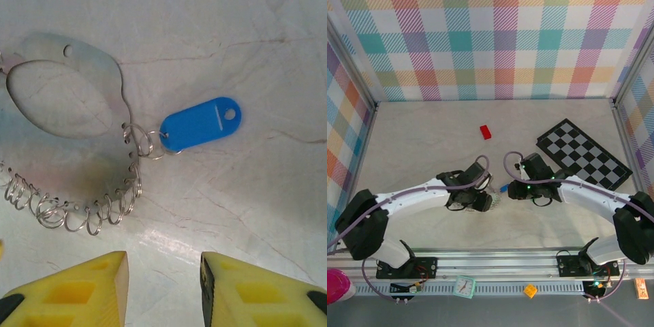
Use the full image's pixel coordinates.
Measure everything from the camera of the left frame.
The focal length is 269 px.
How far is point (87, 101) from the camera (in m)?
0.189
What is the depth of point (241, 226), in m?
0.147
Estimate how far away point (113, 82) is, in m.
0.178
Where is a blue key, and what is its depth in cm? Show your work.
Position in the image: (200, 124)
Endpoints: (160, 137), (241, 110)
Apparent size = sqrt((241 - 160)^2 + (137 - 110)^2) = 85 px
Actual size ≈ 4.9 cm
Depth = focal length * actual size / apparent size = 269 * 4.9 / 85 = 15.5 cm
